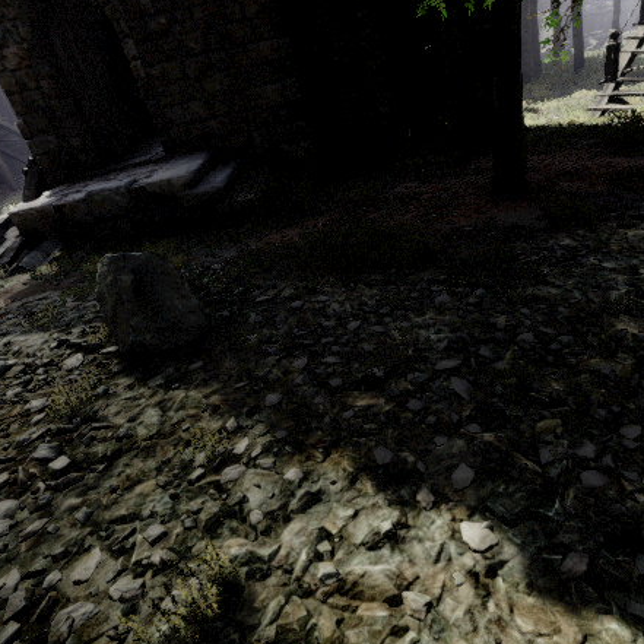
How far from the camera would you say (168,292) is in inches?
180

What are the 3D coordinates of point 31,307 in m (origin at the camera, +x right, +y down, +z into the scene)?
(-3.85, -0.24, 6.66)

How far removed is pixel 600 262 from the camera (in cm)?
446

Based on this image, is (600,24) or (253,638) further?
(600,24)

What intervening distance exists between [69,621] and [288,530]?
1007 mm

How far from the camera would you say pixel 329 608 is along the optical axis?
212 centimetres

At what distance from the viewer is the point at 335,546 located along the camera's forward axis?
2372 millimetres

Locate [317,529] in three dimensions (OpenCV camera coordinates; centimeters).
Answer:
(-1, 104, 248)

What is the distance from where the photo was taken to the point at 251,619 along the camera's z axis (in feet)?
7.07

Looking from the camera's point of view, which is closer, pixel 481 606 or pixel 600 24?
pixel 481 606

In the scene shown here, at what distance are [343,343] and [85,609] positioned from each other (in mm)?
2369

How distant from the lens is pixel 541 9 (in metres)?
51.1

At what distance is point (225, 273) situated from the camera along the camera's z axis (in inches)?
248

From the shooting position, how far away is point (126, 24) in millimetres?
9252

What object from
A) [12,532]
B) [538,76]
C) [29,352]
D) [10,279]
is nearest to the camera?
[12,532]

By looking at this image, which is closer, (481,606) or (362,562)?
(481,606)

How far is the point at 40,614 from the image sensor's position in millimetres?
2359

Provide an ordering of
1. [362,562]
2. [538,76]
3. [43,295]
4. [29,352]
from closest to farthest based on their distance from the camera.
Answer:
1. [362,562]
2. [29,352]
3. [43,295]
4. [538,76]

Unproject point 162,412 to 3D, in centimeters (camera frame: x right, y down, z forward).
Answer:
(-117, 66, 369)

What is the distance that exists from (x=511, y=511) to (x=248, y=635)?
1.32 m

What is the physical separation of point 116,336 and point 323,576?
304 centimetres

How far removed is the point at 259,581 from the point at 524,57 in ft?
84.6

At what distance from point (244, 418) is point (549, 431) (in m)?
2.01
